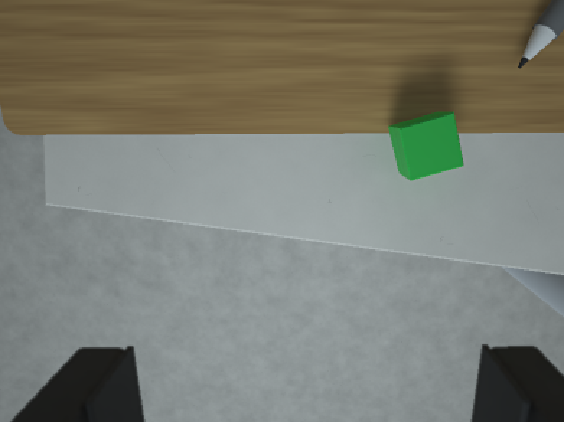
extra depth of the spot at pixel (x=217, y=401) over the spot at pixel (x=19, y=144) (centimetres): 19
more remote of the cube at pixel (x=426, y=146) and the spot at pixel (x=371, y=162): spot at pixel (x=371, y=162)
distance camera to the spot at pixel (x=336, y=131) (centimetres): 24
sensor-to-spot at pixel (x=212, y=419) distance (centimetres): 140
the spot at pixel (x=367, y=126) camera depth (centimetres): 24
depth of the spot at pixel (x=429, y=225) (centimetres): 25
